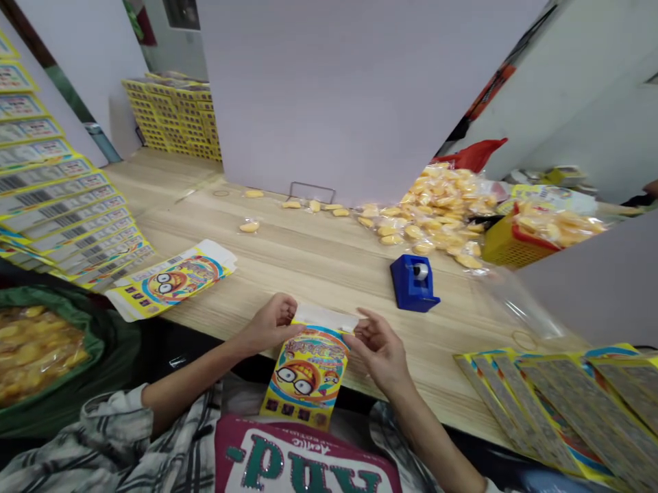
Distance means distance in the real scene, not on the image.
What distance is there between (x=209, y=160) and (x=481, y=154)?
126.2 centimetres

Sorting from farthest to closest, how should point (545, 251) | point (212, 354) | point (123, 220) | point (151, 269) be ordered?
point (545, 251)
point (151, 269)
point (123, 220)
point (212, 354)

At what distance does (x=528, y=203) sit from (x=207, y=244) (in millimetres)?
816

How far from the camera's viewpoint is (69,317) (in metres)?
0.519

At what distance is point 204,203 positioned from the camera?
0.612 meters

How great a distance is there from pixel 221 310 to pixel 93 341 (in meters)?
0.474

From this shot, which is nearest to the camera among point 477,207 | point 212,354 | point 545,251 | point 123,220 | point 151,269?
point 212,354

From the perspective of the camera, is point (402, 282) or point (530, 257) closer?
point (402, 282)

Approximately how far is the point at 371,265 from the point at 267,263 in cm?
25.7

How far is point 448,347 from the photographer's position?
0.458 metres

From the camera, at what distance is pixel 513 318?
542 mm

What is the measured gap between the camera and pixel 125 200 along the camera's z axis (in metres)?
0.330

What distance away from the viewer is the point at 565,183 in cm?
181.7

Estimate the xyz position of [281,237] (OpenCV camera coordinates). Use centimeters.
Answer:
(-12.9, -3.1, 56.7)

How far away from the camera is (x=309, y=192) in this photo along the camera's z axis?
0.697 m

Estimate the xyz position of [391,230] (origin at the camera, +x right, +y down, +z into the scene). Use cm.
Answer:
(17.2, -6.2, 65.1)

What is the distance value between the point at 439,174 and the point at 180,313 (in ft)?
3.012

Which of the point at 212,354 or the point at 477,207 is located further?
the point at 477,207

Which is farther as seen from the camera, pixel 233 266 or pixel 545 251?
pixel 545 251

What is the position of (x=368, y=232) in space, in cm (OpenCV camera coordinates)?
(10.9, -5.6, 65.5)

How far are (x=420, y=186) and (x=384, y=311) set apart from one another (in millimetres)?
549

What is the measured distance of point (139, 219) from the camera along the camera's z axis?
517 mm

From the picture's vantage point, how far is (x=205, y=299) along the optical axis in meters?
0.400
